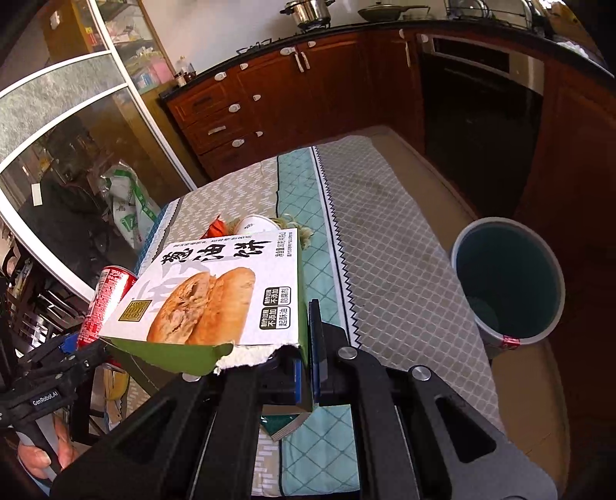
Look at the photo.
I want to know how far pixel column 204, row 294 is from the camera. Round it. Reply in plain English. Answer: The z-distance from the camera to pixel column 204, row 294 is 11 cm.
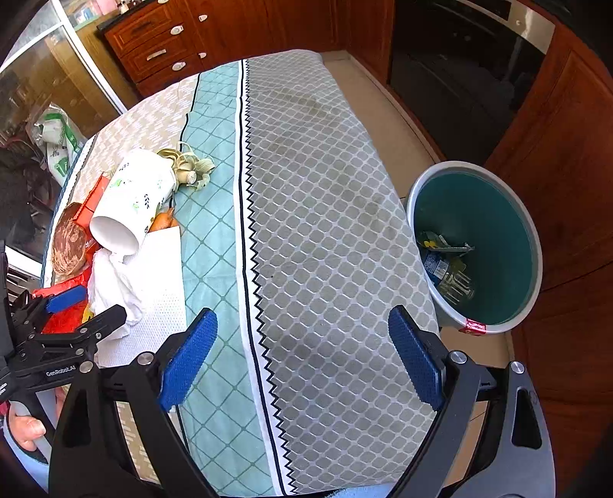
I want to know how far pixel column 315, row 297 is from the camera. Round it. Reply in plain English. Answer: The z-distance from the camera to pixel column 315, row 297 is 17 cm.
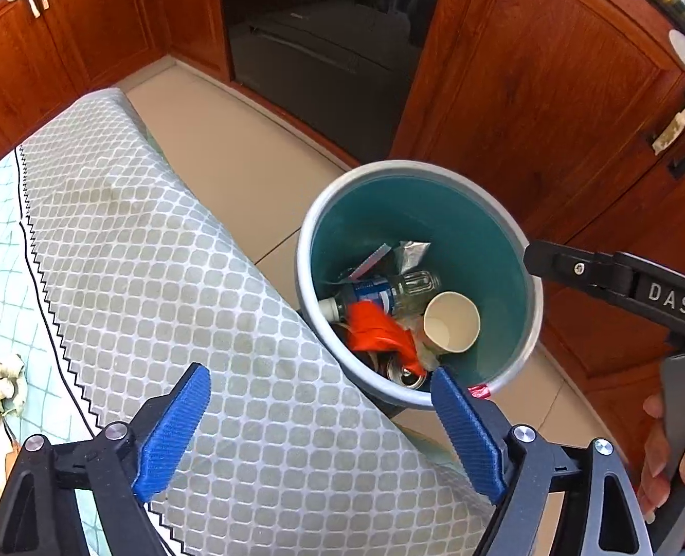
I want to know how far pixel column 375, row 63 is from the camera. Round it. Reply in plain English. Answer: The z-distance from the camera to pixel column 375, row 63 is 47 cm.
